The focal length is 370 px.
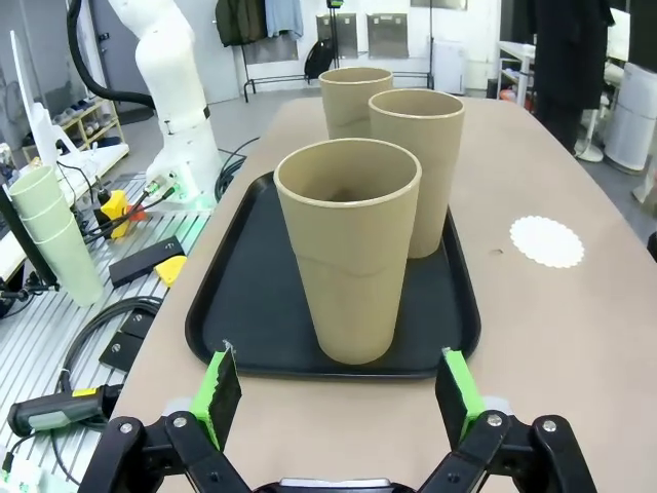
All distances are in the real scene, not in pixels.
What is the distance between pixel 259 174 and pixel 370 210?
0.407 meters

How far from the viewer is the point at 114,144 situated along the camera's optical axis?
116.65 inches

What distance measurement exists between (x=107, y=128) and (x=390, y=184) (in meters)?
3.355

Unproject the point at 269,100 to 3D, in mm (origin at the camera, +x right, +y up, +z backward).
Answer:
(-680, 1659, -3689)

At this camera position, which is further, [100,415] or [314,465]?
[100,415]

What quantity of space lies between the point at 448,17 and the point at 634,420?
12.828ft

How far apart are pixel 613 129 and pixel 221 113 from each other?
11.781ft

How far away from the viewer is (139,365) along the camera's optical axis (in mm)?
302

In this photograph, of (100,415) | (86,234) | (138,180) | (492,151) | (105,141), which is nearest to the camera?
(100,415)

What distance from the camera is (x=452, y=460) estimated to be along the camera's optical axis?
74mm

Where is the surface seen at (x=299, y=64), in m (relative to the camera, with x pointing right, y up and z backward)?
(-0.371, 2.086, -3.674)

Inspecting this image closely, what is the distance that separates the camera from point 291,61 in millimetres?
3654

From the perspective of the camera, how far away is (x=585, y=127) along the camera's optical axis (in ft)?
7.993

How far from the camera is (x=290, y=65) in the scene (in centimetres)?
369.0

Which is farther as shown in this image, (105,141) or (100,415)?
(105,141)

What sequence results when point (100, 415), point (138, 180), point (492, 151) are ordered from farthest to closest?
point (138, 180)
point (492, 151)
point (100, 415)

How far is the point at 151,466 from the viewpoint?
0.273 ft

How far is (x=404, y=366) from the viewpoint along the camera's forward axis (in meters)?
0.282

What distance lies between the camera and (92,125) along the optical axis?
2.586 m

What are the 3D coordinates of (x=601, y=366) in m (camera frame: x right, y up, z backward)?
(0.236, -0.097, -0.259)

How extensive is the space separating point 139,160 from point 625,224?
3.285m

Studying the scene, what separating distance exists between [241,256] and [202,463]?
1.122 ft
